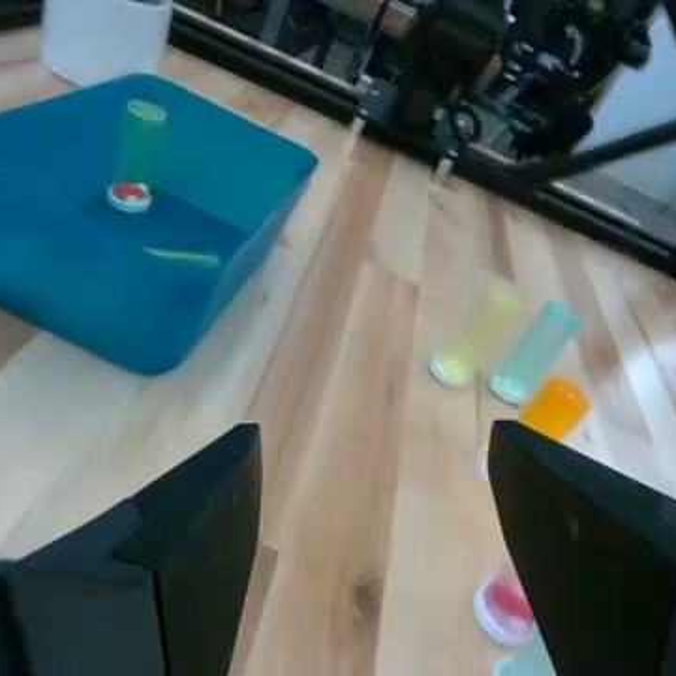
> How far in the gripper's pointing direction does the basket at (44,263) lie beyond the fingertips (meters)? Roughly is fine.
About 0.15 m.
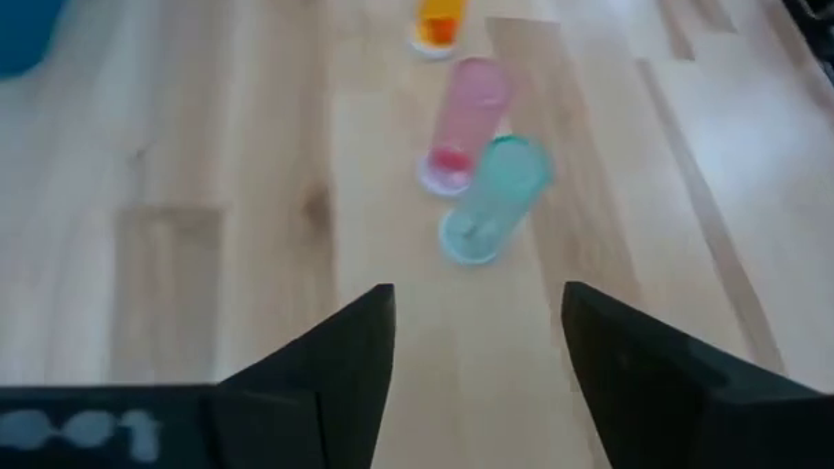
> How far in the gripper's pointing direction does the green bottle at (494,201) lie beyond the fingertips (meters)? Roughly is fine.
About 0.04 m.
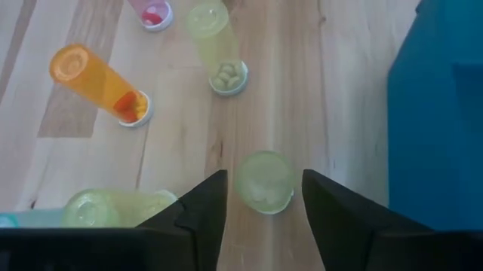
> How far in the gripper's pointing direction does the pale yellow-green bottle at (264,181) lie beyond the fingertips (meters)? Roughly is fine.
About 0.03 m.
